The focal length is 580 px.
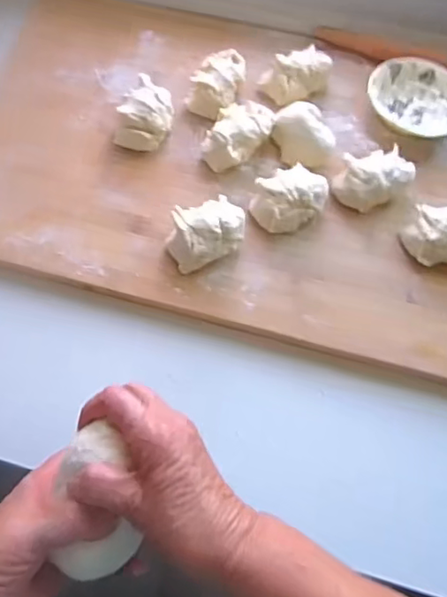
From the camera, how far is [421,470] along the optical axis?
0.647 m

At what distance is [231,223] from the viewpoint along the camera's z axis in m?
0.575

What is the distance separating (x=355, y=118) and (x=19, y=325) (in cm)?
45.6

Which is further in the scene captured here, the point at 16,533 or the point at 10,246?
the point at 10,246

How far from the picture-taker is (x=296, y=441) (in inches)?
27.04

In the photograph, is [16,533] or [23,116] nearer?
[16,533]

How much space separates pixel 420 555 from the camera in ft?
2.104

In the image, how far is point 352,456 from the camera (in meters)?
0.673

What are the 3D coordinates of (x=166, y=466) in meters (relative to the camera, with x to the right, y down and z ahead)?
(-0.036, 0.095, 0.353)

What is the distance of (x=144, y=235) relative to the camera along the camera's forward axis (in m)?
0.610

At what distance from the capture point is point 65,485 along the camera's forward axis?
37.3cm

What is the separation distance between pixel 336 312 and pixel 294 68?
28.2cm

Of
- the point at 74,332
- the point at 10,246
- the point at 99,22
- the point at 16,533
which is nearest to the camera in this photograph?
the point at 16,533

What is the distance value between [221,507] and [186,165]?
0.393 meters

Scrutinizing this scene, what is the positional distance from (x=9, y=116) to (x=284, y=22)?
38.7cm

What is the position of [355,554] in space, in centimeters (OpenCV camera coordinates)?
(12.5, 25.1, 66.2)

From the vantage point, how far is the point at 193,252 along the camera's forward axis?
57.6cm

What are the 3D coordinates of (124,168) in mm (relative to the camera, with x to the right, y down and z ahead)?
(-113, -148, 631)

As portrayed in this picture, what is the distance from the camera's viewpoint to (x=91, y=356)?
655 mm

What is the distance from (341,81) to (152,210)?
0.309 meters

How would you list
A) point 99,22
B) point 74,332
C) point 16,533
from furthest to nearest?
point 99,22, point 74,332, point 16,533

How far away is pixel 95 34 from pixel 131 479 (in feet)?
1.954

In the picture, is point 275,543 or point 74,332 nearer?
point 275,543
